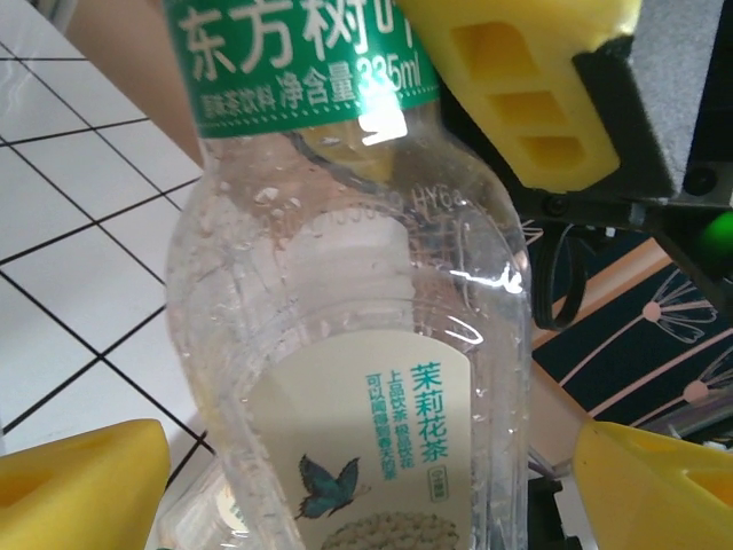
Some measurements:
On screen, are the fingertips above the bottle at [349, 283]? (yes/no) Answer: no
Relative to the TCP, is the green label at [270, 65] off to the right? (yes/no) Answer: no
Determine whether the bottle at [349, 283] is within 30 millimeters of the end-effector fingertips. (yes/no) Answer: no
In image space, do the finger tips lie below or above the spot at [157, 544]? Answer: above
